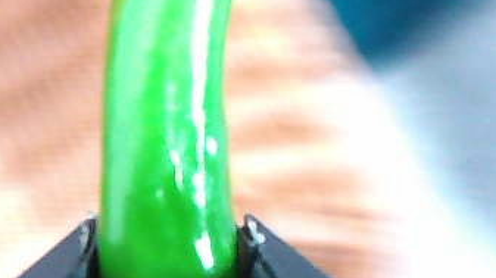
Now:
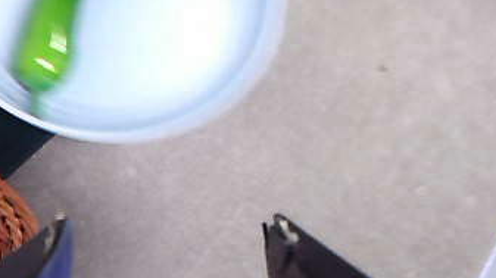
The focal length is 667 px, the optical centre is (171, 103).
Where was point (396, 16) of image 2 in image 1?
out of view
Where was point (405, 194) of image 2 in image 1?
out of view
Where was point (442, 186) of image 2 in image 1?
out of view
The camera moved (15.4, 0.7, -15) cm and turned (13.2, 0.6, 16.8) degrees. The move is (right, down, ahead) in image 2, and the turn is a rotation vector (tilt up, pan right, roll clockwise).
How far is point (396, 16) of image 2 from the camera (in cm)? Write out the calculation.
Match in image 1: out of view, so can't triangulate
Estimated depth ≈ 51.1 cm
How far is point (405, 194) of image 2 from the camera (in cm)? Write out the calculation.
Match in image 1: out of view, so can't triangulate
Estimated depth ≈ 44.7 cm
